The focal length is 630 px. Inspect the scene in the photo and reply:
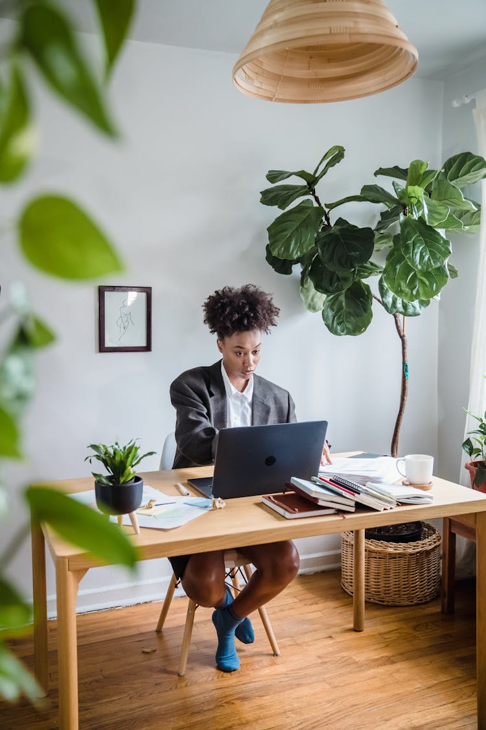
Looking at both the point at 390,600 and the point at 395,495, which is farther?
the point at 390,600

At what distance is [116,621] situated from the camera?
113 inches

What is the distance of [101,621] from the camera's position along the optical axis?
289 centimetres

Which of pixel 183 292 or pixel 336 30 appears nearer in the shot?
pixel 336 30

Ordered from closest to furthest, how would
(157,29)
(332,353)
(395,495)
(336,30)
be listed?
(336,30)
(395,495)
(157,29)
(332,353)

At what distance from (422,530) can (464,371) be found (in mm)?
900

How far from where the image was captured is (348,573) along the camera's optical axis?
3.14 meters

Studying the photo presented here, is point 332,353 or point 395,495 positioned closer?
point 395,495

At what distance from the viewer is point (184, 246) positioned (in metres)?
3.11

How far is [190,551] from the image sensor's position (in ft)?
5.49

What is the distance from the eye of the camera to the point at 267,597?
2.32 meters

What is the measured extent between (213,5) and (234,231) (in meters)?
1.00

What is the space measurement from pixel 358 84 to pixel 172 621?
233cm

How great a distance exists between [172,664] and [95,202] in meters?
2.03

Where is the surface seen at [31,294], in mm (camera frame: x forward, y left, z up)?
(2854, 956, 316)

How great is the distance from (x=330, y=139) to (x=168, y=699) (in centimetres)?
275

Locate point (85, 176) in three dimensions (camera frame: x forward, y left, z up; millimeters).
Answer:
(2920, 726, 869)

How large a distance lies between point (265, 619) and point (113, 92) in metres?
2.41

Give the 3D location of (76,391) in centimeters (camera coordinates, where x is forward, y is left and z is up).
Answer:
(295, 78, -12)

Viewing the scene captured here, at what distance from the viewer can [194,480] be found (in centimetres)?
222

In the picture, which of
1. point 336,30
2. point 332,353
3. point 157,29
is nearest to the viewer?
point 336,30

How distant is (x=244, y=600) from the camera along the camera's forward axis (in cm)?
231

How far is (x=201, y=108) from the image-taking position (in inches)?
123
